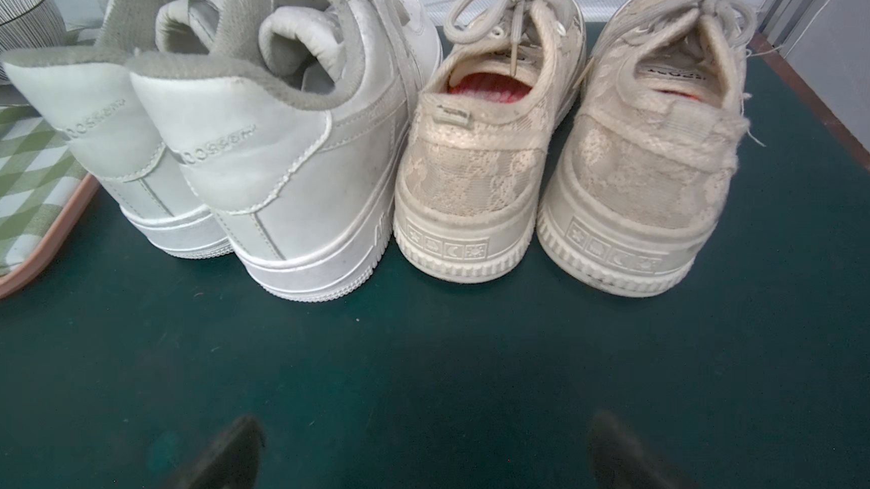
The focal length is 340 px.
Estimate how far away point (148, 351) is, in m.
0.180
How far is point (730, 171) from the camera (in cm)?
13.9
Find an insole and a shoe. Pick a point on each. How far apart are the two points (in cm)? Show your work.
Insole: at (487, 86), depth: about 17.7 cm
Shoe: at (487, 187), depth: about 14.8 cm
Gap in the image plane: about 5.4 cm
Depth gap = 17.7 - 14.8 = 2.9 cm
Total distance = sqrt(gap in the image plane^2 + depth gap^2) = sqrt(5.4^2 + 2.9^2) = 6.1 cm
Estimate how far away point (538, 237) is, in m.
0.194
